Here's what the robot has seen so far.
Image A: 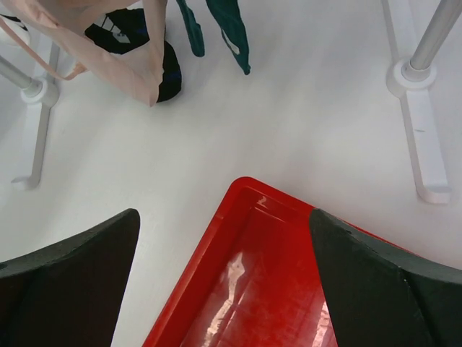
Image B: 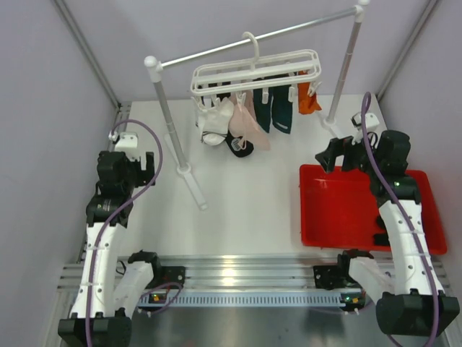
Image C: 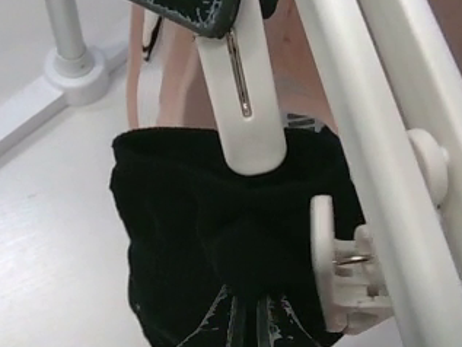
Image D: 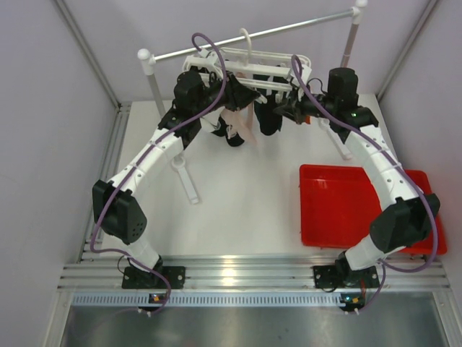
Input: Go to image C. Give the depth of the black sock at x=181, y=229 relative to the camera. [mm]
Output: Around 154 mm.
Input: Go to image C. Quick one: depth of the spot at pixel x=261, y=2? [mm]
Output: Around 139 mm.
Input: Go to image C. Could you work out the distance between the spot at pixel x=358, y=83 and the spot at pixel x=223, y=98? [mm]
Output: Around 44 mm.
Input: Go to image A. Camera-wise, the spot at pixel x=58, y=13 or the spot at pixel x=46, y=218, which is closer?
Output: The spot at pixel x=58, y=13.
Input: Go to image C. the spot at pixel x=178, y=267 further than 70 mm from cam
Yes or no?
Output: Yes.
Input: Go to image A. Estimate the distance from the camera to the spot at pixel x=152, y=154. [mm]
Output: Around 451 mm.
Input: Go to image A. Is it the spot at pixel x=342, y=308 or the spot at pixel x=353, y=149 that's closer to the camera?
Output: The spot at pixel x=342, y=308.
